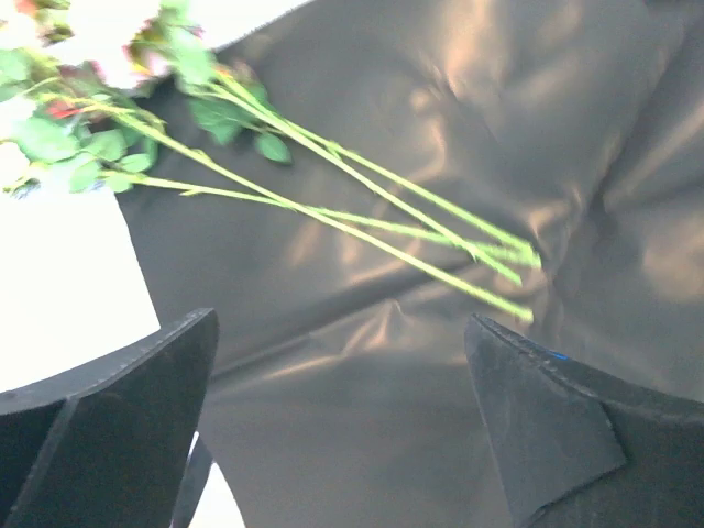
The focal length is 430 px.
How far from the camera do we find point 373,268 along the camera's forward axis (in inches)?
14.26

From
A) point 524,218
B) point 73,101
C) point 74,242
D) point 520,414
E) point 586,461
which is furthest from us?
point 74,242

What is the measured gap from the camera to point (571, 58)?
1.064 ft

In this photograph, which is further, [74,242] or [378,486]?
[74,242]

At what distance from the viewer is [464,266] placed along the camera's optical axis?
0.35 metres

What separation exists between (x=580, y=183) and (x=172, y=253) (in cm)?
35.1

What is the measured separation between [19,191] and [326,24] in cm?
33.8

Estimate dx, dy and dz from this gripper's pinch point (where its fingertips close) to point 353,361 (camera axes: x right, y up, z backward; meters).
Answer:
(0.010, -0.062, -0.221)

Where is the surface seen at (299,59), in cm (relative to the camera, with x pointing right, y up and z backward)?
(-3.7, 17.7, -36.5)

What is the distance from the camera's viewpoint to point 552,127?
1.081 feet

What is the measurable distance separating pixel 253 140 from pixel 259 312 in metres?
0.15

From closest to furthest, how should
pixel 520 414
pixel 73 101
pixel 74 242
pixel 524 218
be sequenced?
pixel 520 414 → pixel 524 218 → pixel 73 101 → pixel 74 242

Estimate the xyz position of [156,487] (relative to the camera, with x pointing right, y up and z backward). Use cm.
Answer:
(-4.5, -5.4, -10.4)

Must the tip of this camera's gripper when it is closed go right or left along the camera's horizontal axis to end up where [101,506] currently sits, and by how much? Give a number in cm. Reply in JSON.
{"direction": "left", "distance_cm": 4.5}

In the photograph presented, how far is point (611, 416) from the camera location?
0.07m

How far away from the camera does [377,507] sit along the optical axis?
37.4 cm

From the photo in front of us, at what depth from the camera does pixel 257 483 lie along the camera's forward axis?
39.4cm

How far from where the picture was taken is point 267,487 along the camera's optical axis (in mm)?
393

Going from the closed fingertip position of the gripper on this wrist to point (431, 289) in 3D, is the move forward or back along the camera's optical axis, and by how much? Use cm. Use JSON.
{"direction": "forward", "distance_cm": 20.5}

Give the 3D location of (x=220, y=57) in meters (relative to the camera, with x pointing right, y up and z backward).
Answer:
(-0.108, 0.186, -0.378)

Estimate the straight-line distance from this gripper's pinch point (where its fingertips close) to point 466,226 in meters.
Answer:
0.23

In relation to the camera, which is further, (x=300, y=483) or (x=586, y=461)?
(x=300, y=483)

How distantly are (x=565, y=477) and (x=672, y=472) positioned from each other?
2.9 centimetres

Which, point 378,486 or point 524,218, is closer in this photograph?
point 524,218

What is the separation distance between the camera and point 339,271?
1.210 feet

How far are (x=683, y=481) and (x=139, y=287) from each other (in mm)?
427

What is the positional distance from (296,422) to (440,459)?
128 millimetres
